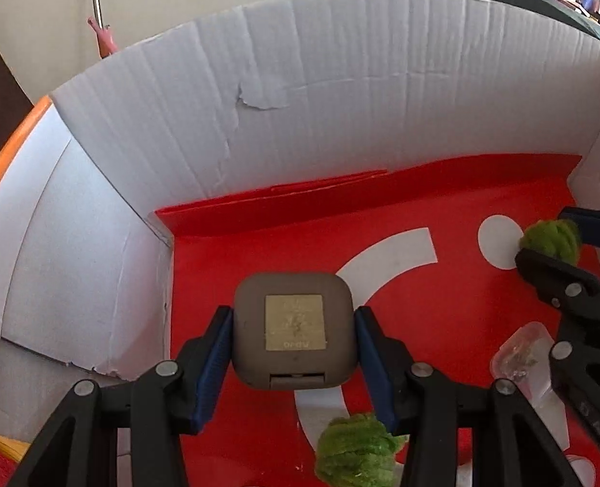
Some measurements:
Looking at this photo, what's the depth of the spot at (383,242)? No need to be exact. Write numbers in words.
One hundred forty-three millimetres.
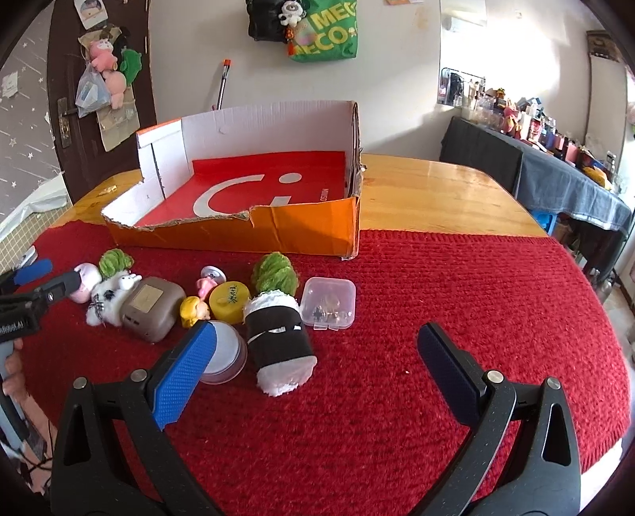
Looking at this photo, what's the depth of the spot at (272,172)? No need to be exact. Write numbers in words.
Three hundred fifty-four millimetres.
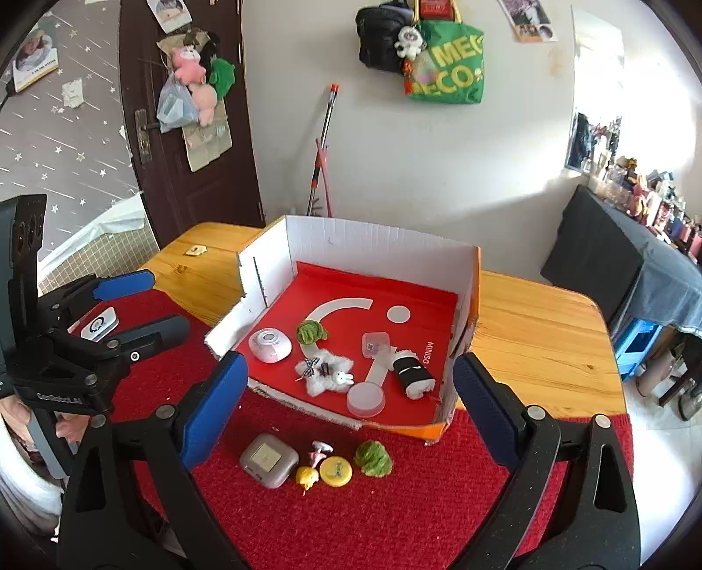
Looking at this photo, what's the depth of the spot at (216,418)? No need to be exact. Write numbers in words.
Seventy-eight millimetres.
